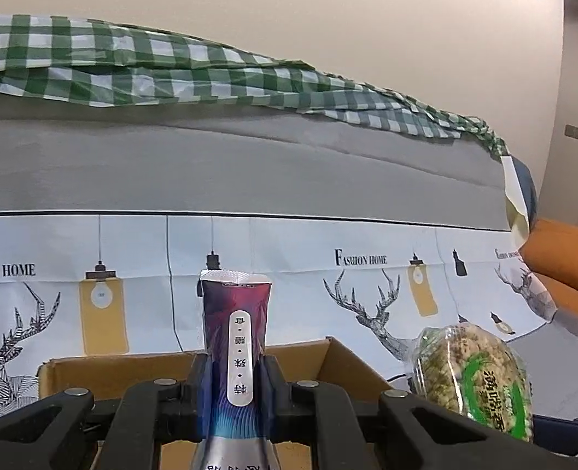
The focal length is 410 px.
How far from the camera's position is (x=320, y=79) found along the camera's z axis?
0.719 metres

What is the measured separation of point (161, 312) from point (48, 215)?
20.9cm

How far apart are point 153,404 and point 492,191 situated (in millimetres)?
1239

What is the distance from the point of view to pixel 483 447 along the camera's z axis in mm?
65

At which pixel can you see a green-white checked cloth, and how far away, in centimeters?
[86, 59], 47.1 centimeters

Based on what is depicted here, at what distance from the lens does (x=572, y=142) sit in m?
2.399

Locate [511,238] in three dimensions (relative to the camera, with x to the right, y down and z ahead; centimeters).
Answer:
(71.9, -0.2, 117.1)

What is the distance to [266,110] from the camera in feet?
2.153

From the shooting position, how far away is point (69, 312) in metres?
0.482

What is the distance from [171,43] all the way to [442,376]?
595mm

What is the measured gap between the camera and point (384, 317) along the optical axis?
2.453 ft

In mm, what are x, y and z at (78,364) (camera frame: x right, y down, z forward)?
(-161, 99, 272)

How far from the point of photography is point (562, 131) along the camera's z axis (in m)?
2.410

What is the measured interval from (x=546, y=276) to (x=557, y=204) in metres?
1.723

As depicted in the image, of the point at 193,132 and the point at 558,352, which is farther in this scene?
the point at 558,352

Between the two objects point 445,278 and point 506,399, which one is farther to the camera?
point 445,278

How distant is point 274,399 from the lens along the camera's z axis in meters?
0.100

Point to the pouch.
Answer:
[236,333]

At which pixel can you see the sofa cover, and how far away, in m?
[140,163], 0.543 m

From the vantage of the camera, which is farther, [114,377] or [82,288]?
[82,288]
